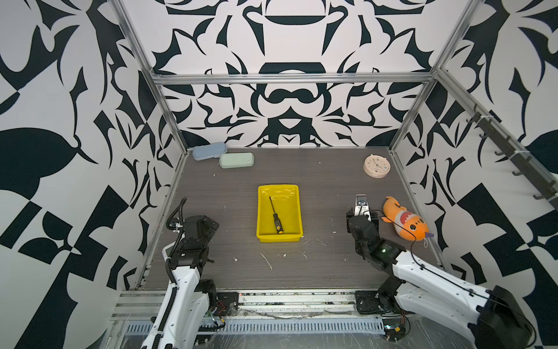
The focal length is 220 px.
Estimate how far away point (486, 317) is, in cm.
41.0
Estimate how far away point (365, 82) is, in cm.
99.6
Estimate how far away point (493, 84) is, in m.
0.716
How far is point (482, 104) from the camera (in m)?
0.738
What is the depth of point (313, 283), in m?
0.798
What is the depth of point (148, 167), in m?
0.951
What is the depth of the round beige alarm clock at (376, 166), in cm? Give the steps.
Edges: (363, 164), (390, 169)
Real size: about 13.6 cm
Size in the image = sqrt((390 - 363)^2 + (169 - 164)^2) = 27 px
Depth = focal length * real size / size in the image = 220 * 13.6 / 27 = 110.8 cm
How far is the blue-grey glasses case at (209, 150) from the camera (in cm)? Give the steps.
Edges: (192, 153), (226, 148)
Real size: about 17.8 cm
Size in the image = sqrt((226 - 192)^2 + (153 - 148)^2) = 34 px
Depth = focal length * real size / size in the image = 220 * 17.8 / 34 = 115.2 cm
